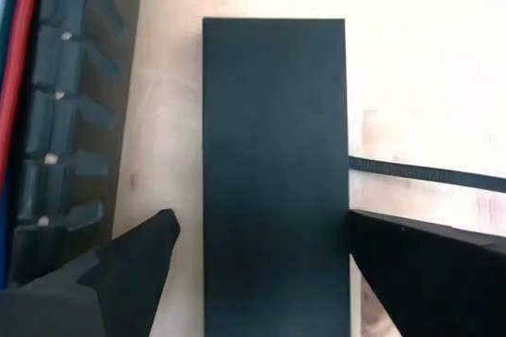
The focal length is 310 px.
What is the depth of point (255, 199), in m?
0.098
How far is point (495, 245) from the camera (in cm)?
5.6
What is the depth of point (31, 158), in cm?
7.2
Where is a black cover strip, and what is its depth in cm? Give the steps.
Location: (276, 154)
Edge pixels: (203, 177), (347, 177)
Apparent size = 347 - 203 = 144 px
Actual size ≈ 4.6 cm
Distance from the camera = focal length * actual size / apparent size = 310 * 4.6 / 144 = 9.9 cm
